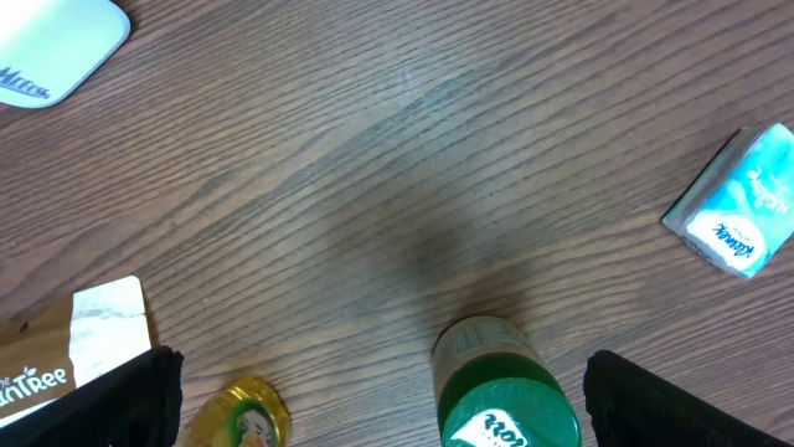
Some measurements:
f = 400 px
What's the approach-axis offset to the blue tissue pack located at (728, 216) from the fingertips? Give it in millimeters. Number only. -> 135
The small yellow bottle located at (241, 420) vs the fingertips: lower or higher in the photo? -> lower
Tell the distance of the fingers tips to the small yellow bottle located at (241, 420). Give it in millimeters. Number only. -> 186
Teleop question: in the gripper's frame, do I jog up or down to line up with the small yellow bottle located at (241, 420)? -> down
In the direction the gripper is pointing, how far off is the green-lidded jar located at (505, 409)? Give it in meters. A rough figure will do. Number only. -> 0.06
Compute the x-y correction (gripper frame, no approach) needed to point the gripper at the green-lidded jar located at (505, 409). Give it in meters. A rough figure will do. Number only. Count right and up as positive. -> [+0.05, -0.08]
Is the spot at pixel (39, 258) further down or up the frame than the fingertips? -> up
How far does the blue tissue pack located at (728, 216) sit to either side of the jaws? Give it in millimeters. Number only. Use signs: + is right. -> +188
